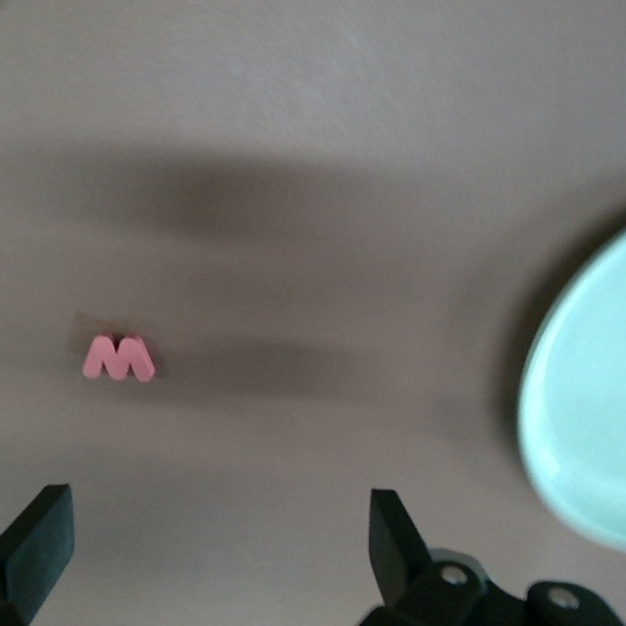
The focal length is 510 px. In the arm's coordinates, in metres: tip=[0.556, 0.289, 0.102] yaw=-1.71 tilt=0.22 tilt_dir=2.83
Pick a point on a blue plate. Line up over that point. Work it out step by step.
Blue plate: pixel (596, 401)
Going straight down, the gripper lands at: (243, 363)
Gap right in the image ≈ 0.183 m
Gap up in the image ≈ -0.018 m
Image right, in the arm's axes = (cos(yaw), sin(yaw)) = (cos(-1.71), sin(-1.71)) = (-0.139, -0.990)
Image up, in the arm's axes = (-sin(yaw), cos(yaw)) = (0.990, -0.139)
Move = gap right * image right + gap up * image up = 0.183 * (-0.139, -0.990) + (-0.018) * (0.990, -0.139) = (-0.043, -0.179) m
Goal = tip + move = (0.556, 0.289) + (-0.043, -0.179) = (0.513, 0.110) m
Length of the move = sqrt((-0.043)^2 + (-0.179)^2) = 0.184 m
Already lined up (within 0.02 m)? 0.184 >= 0.02, so no
